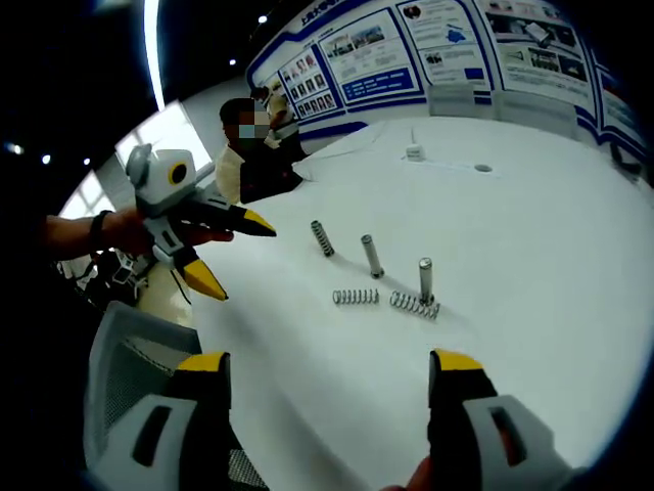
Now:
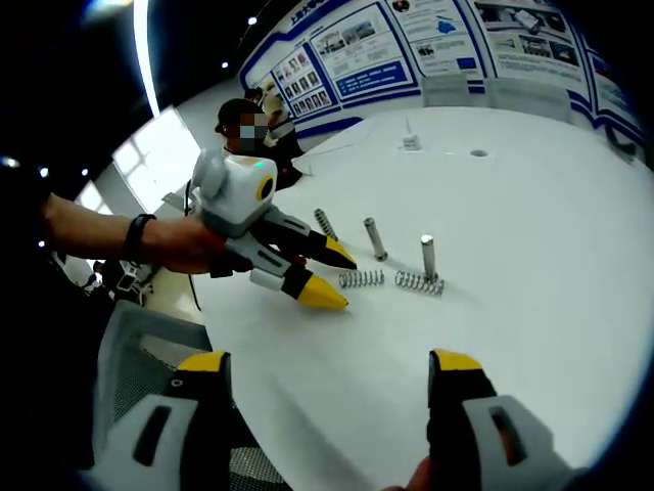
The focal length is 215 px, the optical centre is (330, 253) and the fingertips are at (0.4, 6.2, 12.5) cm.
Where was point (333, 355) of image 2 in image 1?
[327, 365]
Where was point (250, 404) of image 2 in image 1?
[242, 408]
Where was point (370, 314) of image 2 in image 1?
[363, 332]
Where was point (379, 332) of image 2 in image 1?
[371, 352]
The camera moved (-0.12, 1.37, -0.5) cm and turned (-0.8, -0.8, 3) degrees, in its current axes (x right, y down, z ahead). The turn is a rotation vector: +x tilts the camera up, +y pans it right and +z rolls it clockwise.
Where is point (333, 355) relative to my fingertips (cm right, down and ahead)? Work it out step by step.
Same point in image 1: (327, 365)
Lens distortion: too large to triangulate
Depth by eye ≈ 19.2 cm
Right of the camera ≈ 0.3 cm
Down from the camera ≈ 9.9 cm
Offset = (right, down, depth) - fingertips = (0.3, 9.9, 19.2) - (0.4, 6.2, 12.5) = (-0.1, 3.7, 6.7) cm
Between the fingers? no
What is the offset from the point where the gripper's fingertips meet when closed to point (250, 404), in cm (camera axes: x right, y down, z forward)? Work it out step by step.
Same point in image 1: (242, 408)
Lens distortion: too large to triangulate
Depth by eye ≈ 17.7 cm
Right of the camera ≈ -8.6 cm
Down from the camera ≈ 16.2 cm
Offset = (right, down, depth) - fingertips = (-8.6, 16.2, 17.7) - (0.4, 6.2, 12.5) = (-9.0, 10.0, 5.2) cm
Between the fingers? no
